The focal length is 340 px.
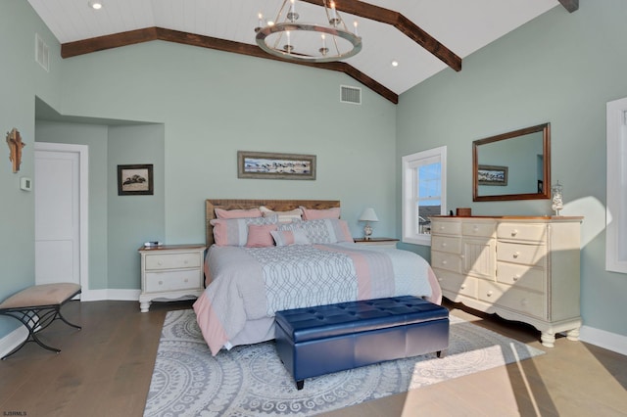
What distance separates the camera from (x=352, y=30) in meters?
4.36

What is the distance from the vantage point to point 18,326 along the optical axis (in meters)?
3.03

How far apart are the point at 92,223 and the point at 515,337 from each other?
517cm

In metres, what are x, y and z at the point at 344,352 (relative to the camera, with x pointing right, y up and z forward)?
(0.21, -1.00, 2.36)

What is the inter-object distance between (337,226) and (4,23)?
12.6ft

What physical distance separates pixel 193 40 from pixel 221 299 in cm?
369

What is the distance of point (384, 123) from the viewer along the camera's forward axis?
5777 mm

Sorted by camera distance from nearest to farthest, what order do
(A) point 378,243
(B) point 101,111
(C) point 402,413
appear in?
(C) point 402,413
(B) point 101,111
(A) point 378,243

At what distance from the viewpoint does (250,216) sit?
468 centimetres

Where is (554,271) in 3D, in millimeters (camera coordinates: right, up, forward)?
(2071, -544, 2930)

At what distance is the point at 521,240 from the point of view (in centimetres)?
316

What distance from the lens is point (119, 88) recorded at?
170 inches

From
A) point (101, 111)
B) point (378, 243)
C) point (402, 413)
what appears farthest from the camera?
point (378, 243)

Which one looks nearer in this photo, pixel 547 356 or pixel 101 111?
pixel 547 356

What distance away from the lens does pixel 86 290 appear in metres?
4.55

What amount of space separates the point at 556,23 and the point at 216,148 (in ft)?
13.5

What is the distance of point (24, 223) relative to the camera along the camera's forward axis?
3.22 metres

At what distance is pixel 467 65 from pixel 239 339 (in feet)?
13.7

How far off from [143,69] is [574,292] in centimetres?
541

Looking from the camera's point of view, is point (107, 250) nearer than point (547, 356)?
No

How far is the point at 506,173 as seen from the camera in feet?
12.6

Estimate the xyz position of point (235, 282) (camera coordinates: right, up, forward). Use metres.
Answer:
(-0.60, -0.57, 2.63)

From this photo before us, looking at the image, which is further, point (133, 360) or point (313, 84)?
point (313, 84)
